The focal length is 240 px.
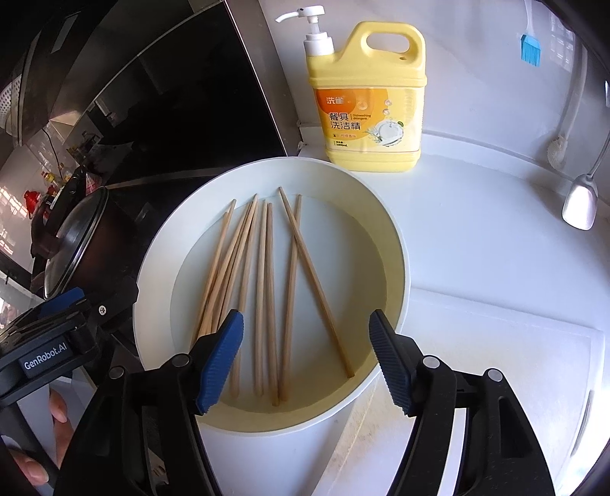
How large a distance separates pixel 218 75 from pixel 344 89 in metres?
0.17

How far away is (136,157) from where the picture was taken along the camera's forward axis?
44.2cm

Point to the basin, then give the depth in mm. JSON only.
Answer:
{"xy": [152, 275], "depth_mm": 248}

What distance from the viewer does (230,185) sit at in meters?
0.29

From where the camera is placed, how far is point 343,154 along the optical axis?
0.994 feet

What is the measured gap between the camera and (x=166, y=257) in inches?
10.61

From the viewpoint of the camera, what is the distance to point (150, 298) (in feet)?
0.78

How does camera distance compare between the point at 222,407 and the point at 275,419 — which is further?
the point at 222,407

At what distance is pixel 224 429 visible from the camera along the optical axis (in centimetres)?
13.7

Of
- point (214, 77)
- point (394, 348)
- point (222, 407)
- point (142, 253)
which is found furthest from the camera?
point (142, 253)

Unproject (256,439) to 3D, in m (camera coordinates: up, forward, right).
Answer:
(-0.193, 0.194, -0.054)

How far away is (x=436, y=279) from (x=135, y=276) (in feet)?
1.26

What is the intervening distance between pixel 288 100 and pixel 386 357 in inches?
14.86

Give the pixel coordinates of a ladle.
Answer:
(579, 202)

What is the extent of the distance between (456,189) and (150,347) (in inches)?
17.39

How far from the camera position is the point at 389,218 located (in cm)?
19.1

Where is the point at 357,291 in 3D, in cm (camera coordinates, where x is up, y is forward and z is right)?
(-3.1, 22.7, 5.0)

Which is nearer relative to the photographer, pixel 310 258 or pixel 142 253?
pixel 310 258

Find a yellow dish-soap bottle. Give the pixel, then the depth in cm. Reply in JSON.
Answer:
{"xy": [366, 99], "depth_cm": 21.7}

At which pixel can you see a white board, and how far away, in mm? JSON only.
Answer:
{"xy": [496, 362], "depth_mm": 163}

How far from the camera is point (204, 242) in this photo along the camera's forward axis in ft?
0.99
